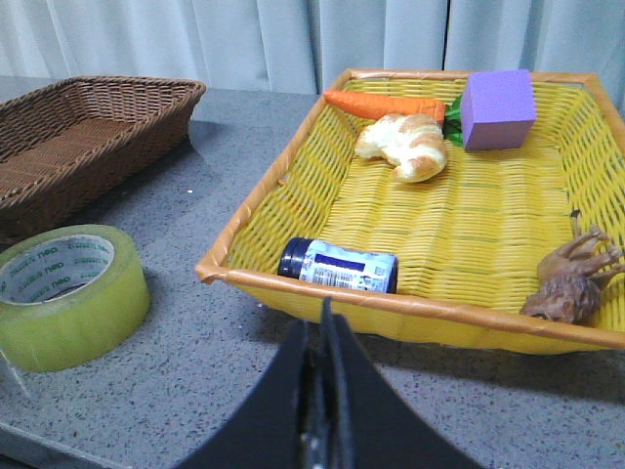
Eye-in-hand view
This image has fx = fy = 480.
The brown toy animal is fixed in place. Closer to the camera or farther from it: which way does the brown basket at x=79, y=134 have to go to reach it?
(A) farther
(B) closer
(B) closer
If the robot picked up the brown toy animal, which way would it have to carry it in the image to reach the purple cube at x=498, y=107, down or up?
(A) down
(B) up
(B) up
To reach the brown toy animal, does the carrot need to go left or right, judging by the image?
(A) left
(B) right
(B) right
Given that the tape won't move, must the purple cube at x=498, y=107 go left or right to reach it?
(A) left
(B) right
(A) left
Using the brown basket at x=79, y=134 as the anchor, say whether the carrot is right or left of it in the image.
(A) left
(B) right
(B) right
Is the purple cube at x=498, y=107 farther from the camera or closer to it than the brown toy animal?
(A) closer
(B) farther
(B) farther
